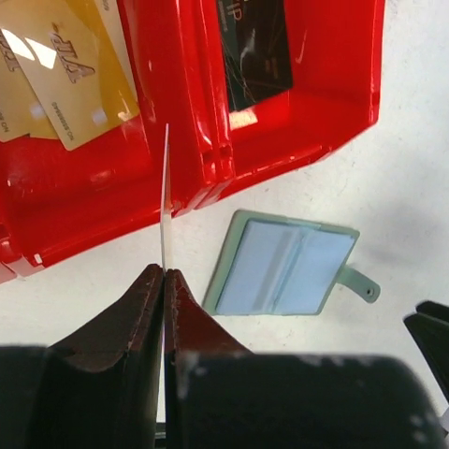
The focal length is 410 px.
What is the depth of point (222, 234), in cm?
34.9
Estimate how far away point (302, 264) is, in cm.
40.0
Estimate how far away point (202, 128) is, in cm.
20.9
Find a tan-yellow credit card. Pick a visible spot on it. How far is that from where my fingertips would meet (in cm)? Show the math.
Where the fingertips would meet: at (164, 275), depth ≈ 14.9 cm
Tan-yellow credit card: at (55, 30), depth ≈ 22.5 cm
Forward = object depth − fingertip depth = 22.5 − 14.9 = 7.6 cm
Right of the fingertips ≈ -6.3 cm
Down from the fingertips ≈ -12.8 cm
Total distance = √(forward² + right² + down²) = √(7.6² + (-6.3)² + (-12.8)²) = 16.2 cm
